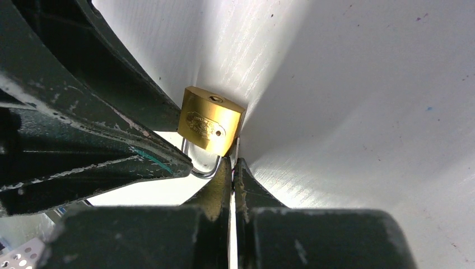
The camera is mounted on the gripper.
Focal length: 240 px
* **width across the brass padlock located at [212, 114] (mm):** 36
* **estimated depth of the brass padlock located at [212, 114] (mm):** 133
